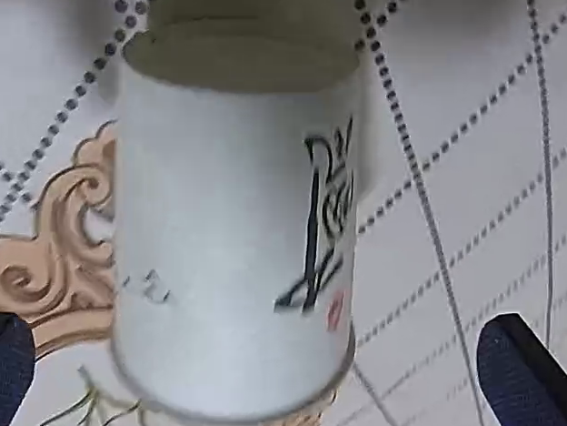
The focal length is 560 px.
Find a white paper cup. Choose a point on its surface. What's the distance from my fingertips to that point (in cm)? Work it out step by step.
Where the fingertips would meet: at (258, 313), depth: about 12.9 cm
White paper cup: at (235, 122), depth: about 10.6 cm
Ahead = object depth - fingertip depth = 10.6 - 12.9 = -2.3 cm
Right of the fingertips: about -0.5 cm
Down from the fingertips: about -4.3 cm
Total distance = sqrt(ahead^2 + right^2 + down^2) = sqrt((-2.3)^2 + (-0.5)^2 + (-4.3)^2) = 4.9 cm
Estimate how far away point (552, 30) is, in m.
0.175
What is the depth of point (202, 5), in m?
0.146
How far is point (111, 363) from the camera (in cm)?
22.5
